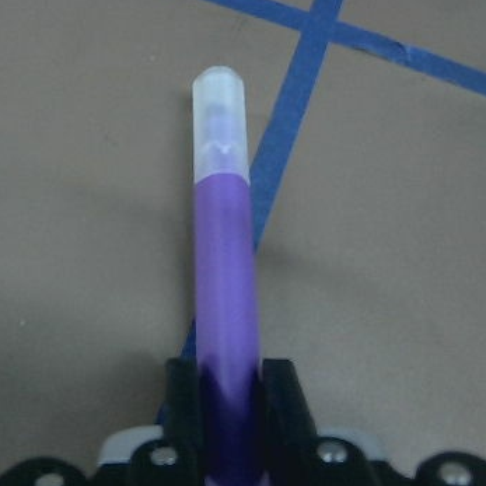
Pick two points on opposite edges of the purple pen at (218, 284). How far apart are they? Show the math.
Real span ~ 1.5 cm
Edge pixels: (196, 286), (253, 283)
Span in pixels = sqrt((253 - 196)**2 + (286 - 283)**2) = 57 px
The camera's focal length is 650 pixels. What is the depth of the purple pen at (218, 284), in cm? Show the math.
Depth = focal length * real span / span in pixels = 650 * 1.5 / 57 = 17.1 cm
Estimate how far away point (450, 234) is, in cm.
21.1
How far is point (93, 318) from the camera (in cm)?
19.0
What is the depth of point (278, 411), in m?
0.133
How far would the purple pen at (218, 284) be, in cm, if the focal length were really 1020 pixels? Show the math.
Depth = focal length * real span / span in pixels = 1020 * 1.5 / 57 = 26.8 cm
